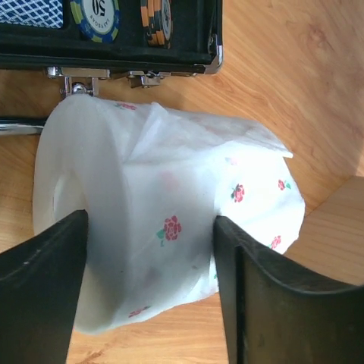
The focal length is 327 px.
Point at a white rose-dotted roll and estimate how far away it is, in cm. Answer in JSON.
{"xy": [170, 189], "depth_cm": 12.8}
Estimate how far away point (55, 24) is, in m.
0.17
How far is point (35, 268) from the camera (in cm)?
8.5
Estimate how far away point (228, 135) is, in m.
0.16
